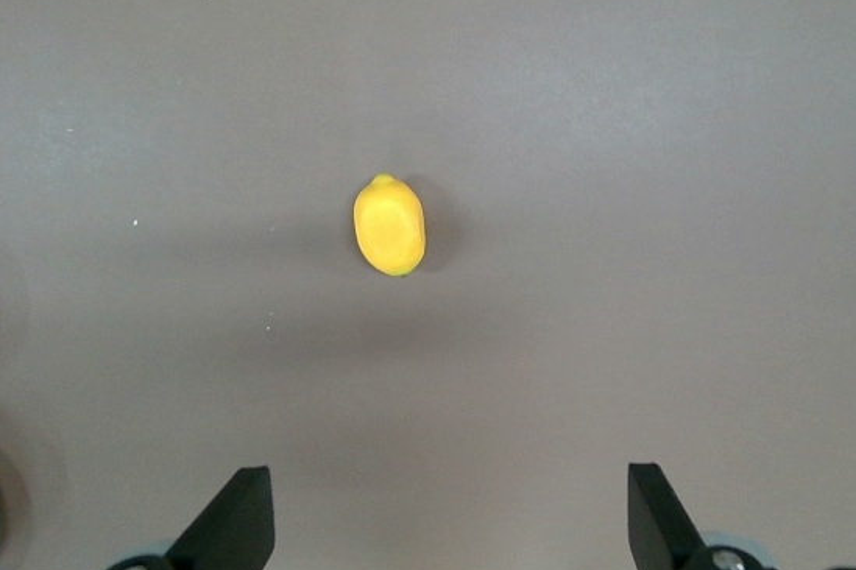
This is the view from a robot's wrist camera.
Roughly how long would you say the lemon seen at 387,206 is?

approx. 8.8 cm

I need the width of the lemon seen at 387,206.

approx. 5.9 cm

